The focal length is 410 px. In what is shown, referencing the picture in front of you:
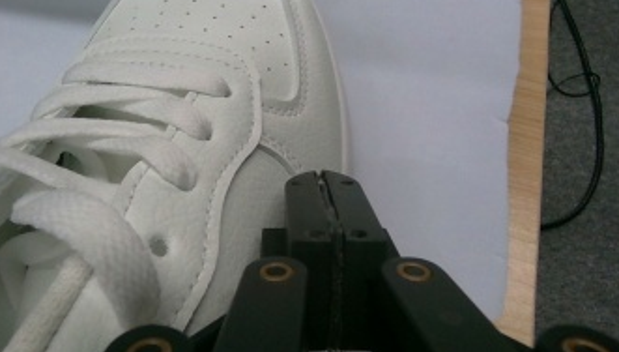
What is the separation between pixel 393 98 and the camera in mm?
185

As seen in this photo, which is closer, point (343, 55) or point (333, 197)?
point (333, 197)

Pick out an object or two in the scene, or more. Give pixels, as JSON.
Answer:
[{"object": "sneaker", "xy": [171, 145]}]

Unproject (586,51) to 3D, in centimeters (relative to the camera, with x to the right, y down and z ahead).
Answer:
(65.6, -29.6, 100.8)

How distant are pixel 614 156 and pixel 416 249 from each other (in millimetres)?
971

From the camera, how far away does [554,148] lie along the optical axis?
924 mm

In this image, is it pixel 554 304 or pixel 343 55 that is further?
pixel 554 304

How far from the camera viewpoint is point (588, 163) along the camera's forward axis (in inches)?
35.73

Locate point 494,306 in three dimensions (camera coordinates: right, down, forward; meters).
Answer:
(0.067, 0.047, 0.151)

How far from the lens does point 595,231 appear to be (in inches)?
33.58

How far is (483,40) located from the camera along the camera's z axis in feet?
0.641

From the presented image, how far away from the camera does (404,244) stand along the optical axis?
160 millimetres

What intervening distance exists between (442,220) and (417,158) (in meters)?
0.028

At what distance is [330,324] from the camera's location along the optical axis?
0.254ft

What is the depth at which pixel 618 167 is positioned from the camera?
0.900m

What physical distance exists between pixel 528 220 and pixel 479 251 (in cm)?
2.4

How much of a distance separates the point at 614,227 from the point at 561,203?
0.103 metres

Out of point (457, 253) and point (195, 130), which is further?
point (457, 253)
